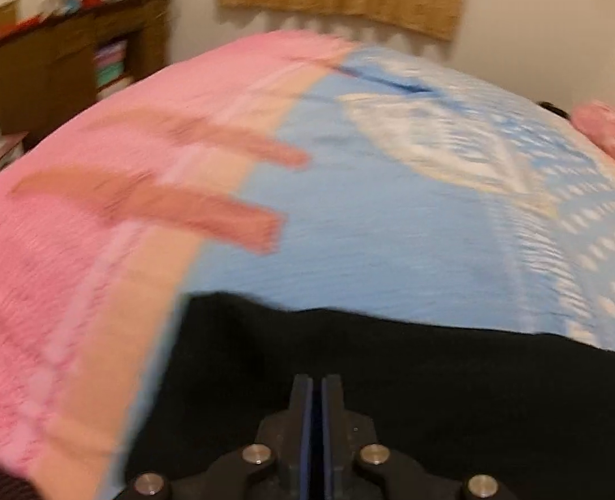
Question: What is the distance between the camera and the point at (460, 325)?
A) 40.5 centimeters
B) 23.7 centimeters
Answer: B) 23.7 centimeters

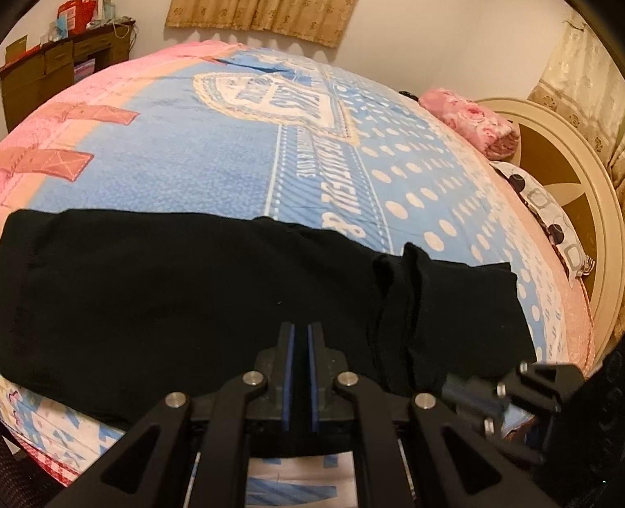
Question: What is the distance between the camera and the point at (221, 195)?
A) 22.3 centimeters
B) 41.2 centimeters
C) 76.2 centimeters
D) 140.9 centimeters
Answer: A) 22.3 centimeters

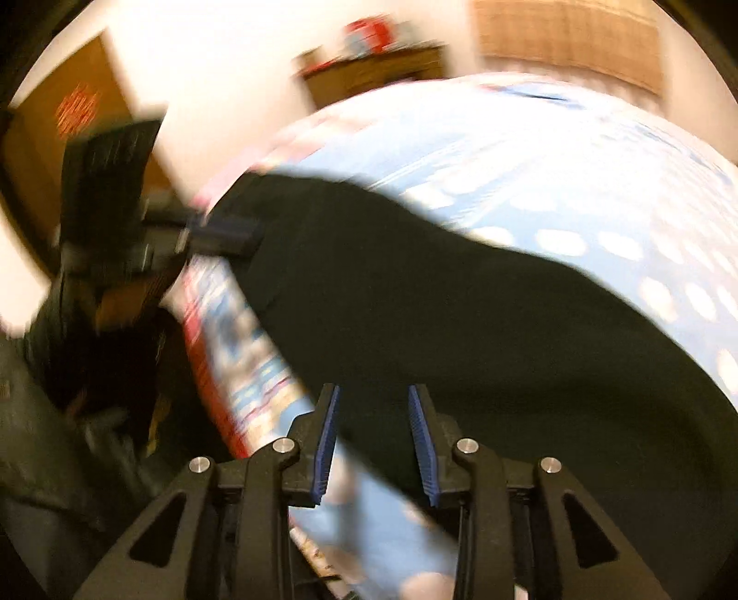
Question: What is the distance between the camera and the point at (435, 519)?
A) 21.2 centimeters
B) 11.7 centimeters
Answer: B) 11.7 centimeters

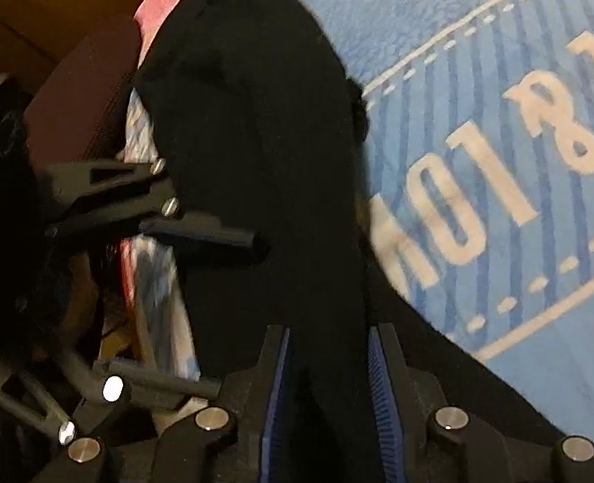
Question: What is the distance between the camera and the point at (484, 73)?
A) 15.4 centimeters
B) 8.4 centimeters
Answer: A) 15.4 centimeters

